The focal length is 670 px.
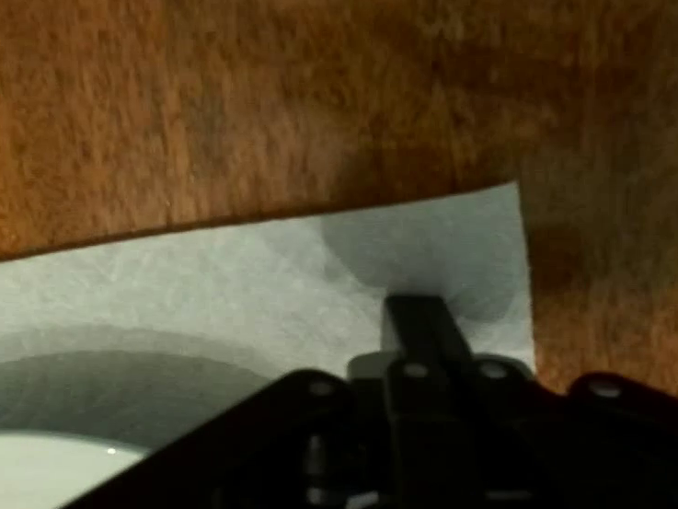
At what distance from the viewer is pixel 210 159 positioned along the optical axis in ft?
0.537

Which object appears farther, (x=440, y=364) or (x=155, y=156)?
(x=155, y=156)

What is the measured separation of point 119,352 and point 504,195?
10.7cm

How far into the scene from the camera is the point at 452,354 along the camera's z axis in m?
0.139

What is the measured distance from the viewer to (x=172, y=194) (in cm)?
16.6

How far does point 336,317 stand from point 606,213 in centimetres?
6.9

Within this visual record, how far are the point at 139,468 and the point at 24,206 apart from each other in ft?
0.325

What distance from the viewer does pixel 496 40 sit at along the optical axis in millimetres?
155

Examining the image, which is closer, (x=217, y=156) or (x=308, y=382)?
(x=308, y=382)

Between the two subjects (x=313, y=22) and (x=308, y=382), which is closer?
(x=308, y=382)

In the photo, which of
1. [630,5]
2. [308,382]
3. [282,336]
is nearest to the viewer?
[308,382]

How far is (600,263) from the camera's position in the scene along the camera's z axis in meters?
0.169

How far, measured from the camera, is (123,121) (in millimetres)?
161

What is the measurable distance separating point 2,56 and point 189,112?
0.154ft

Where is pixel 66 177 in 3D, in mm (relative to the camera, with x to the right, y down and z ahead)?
(-68, -19, 165)

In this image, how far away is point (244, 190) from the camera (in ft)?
0.543

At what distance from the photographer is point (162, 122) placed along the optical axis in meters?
0.161

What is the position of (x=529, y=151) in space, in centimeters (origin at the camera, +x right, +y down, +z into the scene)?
(4.4, -2.4, 16.2)

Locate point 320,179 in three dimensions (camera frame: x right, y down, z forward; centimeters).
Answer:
(-0.5, -1.8, 16.4)

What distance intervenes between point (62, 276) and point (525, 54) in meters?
0.126

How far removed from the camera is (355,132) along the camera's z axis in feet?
0.529

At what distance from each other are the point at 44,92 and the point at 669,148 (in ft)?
0.483

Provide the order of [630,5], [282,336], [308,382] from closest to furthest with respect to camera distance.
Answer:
[308,382] → [630,5] → [282,336]
